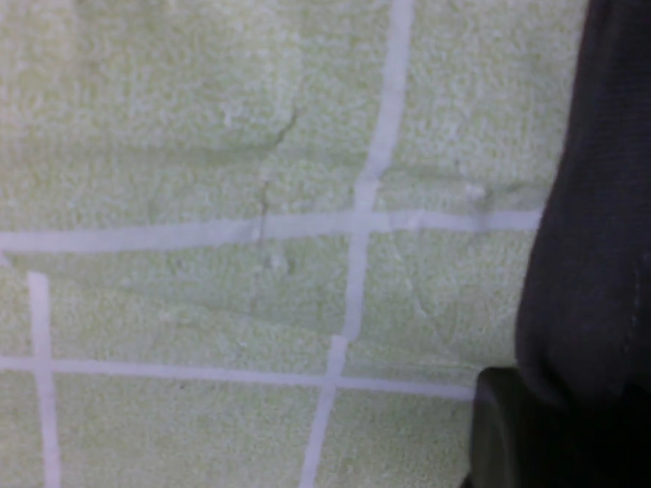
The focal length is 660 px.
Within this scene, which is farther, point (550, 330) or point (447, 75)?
point (550, 330)

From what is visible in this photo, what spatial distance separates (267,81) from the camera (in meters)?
0.077

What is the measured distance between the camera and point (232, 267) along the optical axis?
0.096 meters

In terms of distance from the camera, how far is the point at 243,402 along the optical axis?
0.115 meters

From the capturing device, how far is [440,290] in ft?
0.334

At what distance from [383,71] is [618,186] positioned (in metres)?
0.036

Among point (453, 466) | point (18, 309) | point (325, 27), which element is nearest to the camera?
point (325, 27)

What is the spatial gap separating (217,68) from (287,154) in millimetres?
15

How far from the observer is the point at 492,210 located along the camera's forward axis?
0.305 feet

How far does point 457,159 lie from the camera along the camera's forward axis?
0.087 metres

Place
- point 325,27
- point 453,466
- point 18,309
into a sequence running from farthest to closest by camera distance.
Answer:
point 453,466 > point 18,309 > point 325,27

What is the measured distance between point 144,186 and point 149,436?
5.4 cm

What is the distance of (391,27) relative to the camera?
7.7 centimetres

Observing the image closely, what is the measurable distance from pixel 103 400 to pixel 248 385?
25 mm

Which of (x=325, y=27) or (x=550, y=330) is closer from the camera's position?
(x=325, y=27)

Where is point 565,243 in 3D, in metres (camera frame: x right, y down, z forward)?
(0.033, 0.000, 0.095)

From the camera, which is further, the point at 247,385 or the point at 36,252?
the point at 247,385

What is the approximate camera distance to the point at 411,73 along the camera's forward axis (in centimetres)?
8.0

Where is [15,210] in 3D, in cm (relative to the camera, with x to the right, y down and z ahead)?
(-4.1, -0.4, 8.6)

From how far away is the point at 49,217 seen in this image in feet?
0.285

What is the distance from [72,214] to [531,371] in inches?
2.80

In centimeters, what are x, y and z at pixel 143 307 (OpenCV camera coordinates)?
(-2.8, 1.0, 10.0)
